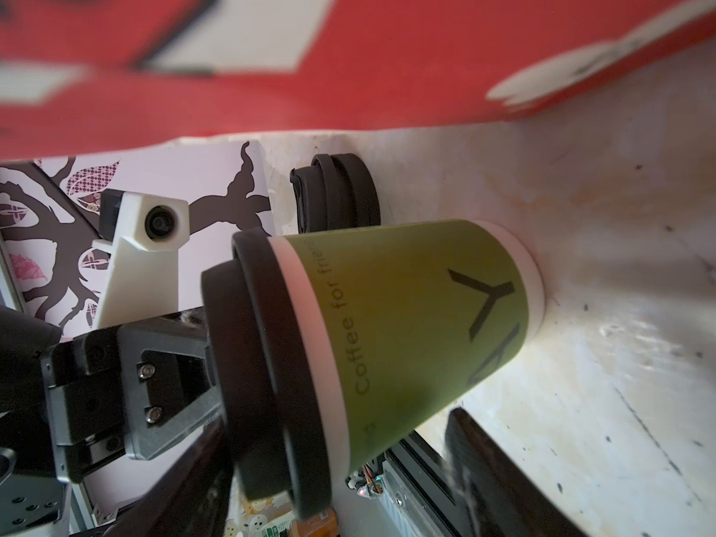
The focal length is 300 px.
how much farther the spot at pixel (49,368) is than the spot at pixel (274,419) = 7.1 cm
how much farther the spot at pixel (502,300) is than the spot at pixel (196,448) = 3.2 cm
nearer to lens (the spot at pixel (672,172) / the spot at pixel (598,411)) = the spot at pixel (672,172)
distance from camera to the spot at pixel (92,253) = 50.8 cm
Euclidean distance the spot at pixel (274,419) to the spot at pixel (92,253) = 63.2 cm
